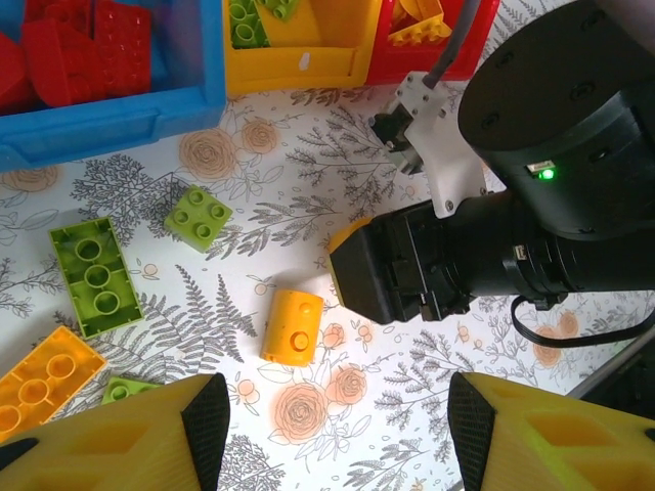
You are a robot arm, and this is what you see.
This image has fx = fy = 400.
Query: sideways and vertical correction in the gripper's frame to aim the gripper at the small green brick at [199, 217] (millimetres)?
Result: 87 mm to the left, 23 mm down
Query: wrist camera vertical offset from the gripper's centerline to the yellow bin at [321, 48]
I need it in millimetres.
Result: 75 mm up
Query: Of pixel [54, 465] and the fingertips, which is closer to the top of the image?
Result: the fingertips
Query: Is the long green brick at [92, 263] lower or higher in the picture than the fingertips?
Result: higher
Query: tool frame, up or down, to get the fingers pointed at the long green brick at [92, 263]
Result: down
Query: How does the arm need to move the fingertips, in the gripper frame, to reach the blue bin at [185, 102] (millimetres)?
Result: 85 mm to the left, 47 mm up, 170 mm forward
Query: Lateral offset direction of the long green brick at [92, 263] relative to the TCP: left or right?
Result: left
